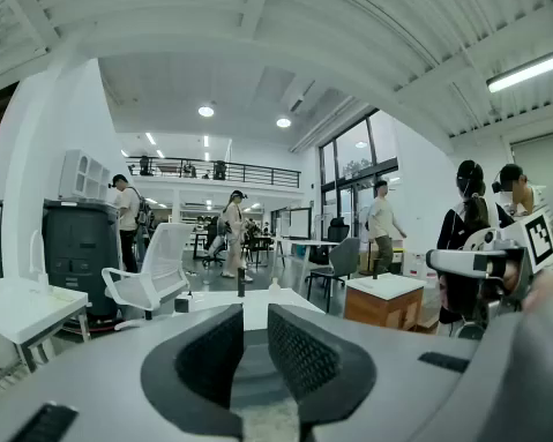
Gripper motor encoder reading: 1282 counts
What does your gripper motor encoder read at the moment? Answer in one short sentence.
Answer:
My gripper motor encoder reads 1282 counts.
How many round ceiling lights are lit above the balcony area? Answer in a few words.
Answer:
Two round lights.
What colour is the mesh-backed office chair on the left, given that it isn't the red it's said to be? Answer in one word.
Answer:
White
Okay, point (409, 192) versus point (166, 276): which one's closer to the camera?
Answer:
Point (166, 276).
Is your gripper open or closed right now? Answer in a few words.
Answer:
It is open.
